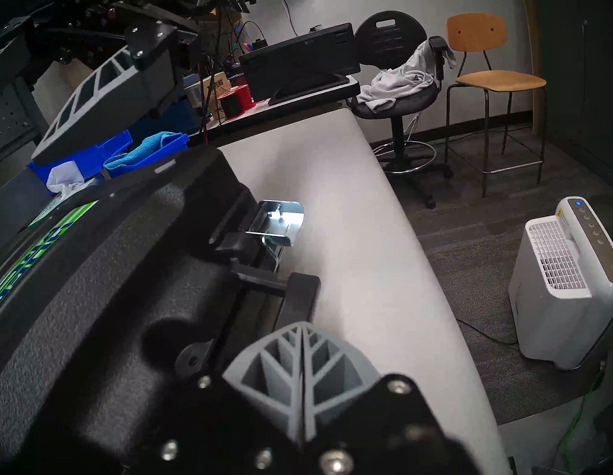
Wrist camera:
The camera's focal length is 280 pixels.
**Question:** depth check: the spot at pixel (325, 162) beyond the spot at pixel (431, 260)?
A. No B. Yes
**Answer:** A. No

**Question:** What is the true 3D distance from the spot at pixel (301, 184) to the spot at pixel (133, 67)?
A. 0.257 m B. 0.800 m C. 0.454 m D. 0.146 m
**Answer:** A. 0.257 m

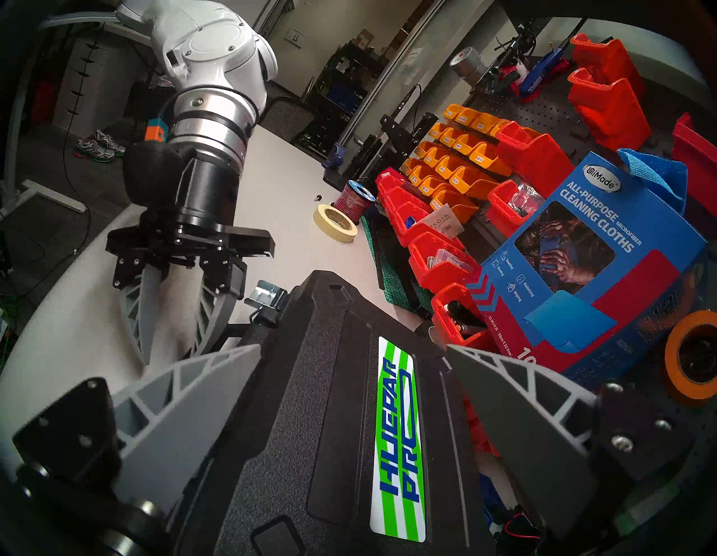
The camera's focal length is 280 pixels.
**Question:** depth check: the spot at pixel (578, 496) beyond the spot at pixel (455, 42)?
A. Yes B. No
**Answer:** B. No

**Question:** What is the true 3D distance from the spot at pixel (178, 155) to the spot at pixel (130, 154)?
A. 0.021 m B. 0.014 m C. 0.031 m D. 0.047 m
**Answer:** C. 0.031 m

